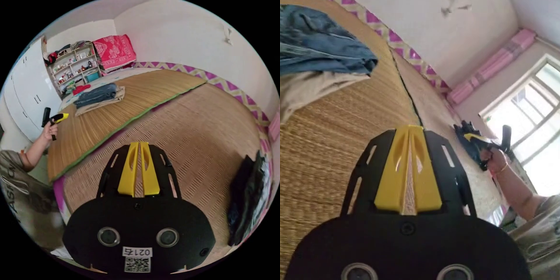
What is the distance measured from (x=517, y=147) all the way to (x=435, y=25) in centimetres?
362.3

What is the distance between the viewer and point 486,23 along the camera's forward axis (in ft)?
8.346

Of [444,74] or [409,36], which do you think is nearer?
[409,36]

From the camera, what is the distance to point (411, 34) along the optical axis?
2.586m

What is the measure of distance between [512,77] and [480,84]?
1.006 meters

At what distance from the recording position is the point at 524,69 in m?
2.861

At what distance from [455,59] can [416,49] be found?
118.1 cm

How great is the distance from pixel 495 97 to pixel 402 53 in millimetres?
2765

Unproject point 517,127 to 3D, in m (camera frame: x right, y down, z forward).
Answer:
(2.552, -0.259, 2.999)

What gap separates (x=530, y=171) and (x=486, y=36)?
3.750 meters

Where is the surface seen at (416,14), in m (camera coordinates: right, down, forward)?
(-0.031, -2.789, 2.196)

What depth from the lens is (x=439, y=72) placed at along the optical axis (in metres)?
3.618

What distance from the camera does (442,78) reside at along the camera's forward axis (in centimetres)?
381.8

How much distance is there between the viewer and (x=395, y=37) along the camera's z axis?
2.542 m

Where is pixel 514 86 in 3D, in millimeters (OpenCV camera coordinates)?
(2704, -1411, 3126)

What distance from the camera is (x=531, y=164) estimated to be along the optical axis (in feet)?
8.691

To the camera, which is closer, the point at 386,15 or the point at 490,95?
the point at 386,15

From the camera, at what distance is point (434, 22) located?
242.9cm

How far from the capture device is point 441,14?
228.6cm

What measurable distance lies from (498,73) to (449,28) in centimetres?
196.6
